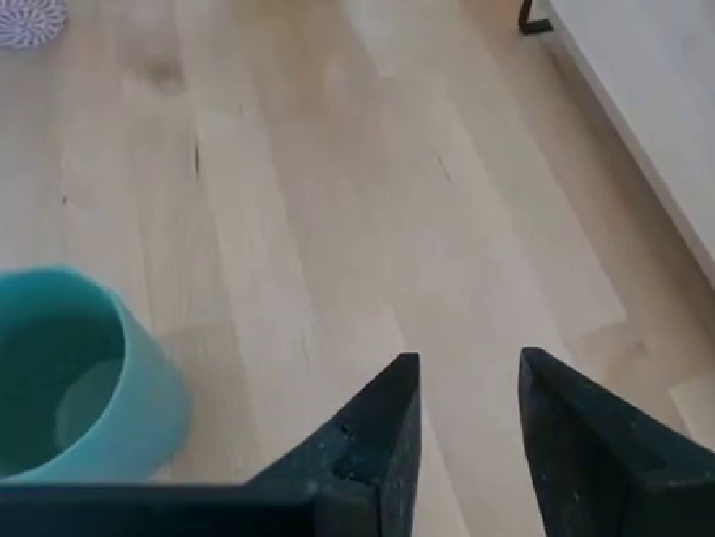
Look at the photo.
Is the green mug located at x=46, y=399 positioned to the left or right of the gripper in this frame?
Left
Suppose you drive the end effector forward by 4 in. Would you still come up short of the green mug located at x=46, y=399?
Yes
